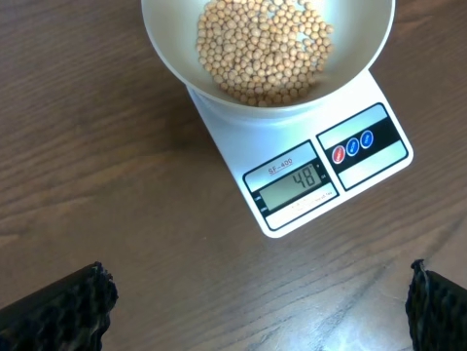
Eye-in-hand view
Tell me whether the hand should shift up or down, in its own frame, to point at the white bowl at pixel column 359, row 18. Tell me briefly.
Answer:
You'd move up.
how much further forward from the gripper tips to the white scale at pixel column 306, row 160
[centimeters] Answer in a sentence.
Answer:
Along the tool axis, the white scale at pixel column 306, row 160 sits beyond the tool tip by 18 centimeters.
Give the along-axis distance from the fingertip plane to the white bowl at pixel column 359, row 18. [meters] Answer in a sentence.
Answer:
The fingertips would come level with the white bowl at pixel column 359, row 18 after a forward move of 0.19 meters.
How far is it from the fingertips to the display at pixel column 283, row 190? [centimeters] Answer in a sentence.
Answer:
From the fingertips, the distance to the display at pixel column 283, row 190 comes to 18 centimeters.
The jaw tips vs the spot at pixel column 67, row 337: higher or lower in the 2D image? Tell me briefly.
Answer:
In the 2D image, the jaw tips appear higher than the spot at pixel column 67, row 337.
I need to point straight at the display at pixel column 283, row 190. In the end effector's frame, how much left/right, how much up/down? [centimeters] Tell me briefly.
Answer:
Move the gripper 2 centimeters right and 6 centimeters down.
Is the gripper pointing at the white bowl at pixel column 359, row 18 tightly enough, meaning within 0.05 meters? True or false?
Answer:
false
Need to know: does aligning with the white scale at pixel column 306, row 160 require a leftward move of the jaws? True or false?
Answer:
false
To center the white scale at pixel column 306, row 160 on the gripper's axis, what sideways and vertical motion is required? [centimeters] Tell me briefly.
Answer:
Go 4 centimeters right and 4 centimeters down.
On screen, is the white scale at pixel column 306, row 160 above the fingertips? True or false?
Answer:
True.
